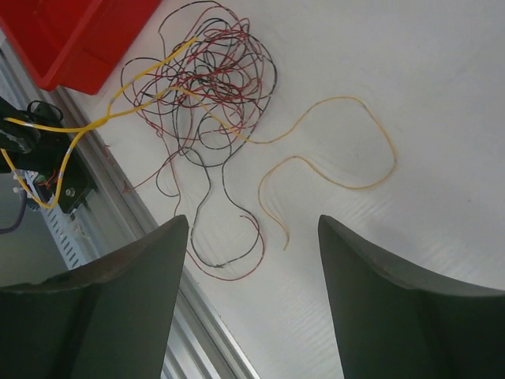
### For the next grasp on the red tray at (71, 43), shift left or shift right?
left

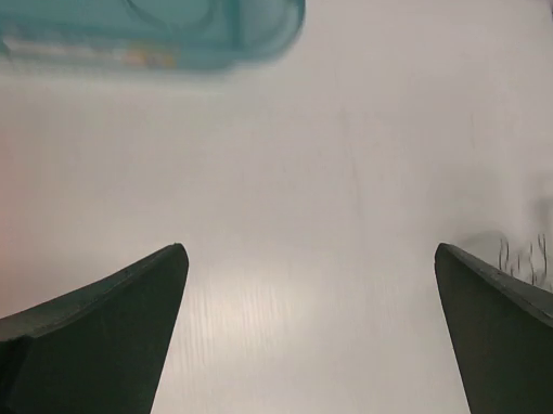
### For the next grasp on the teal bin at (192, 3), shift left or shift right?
left

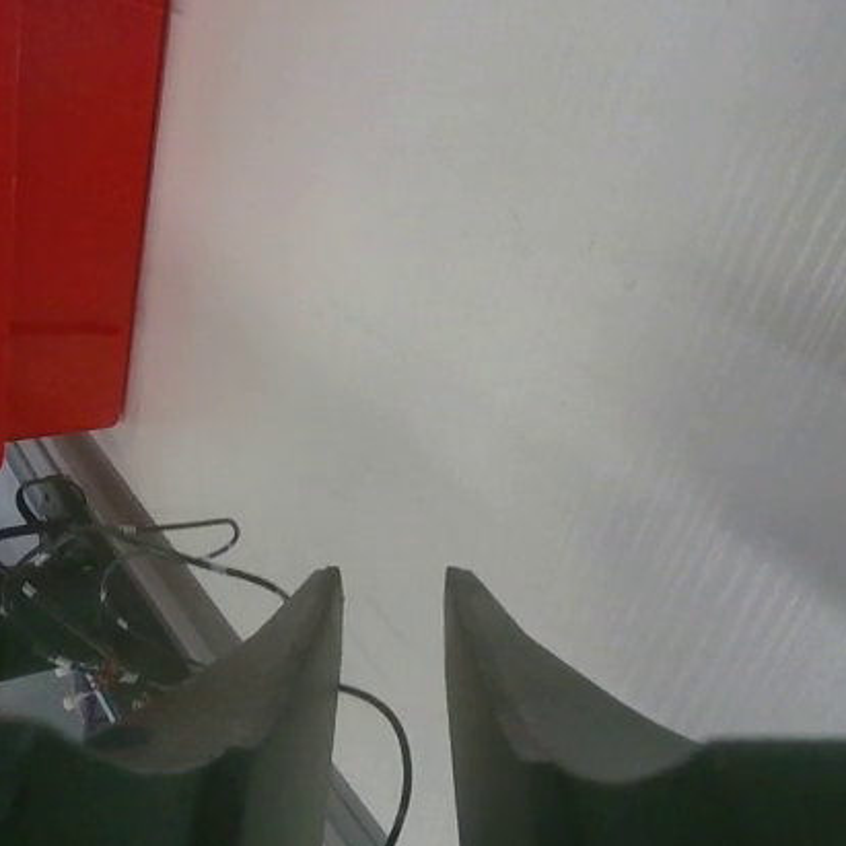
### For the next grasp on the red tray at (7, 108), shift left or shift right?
left

